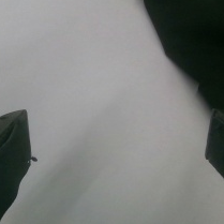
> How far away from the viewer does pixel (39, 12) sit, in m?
I'd estimate 0.205 m.
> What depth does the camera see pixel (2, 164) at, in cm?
It's roughly 7.3 cm from the lens.
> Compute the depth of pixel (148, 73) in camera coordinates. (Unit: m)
About 0.196 m from the camera.
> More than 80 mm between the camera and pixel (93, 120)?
yes
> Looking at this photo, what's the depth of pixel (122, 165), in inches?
Its depth is about 6.1 in.
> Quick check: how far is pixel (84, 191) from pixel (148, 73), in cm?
About 10.8 cm, straight-line.
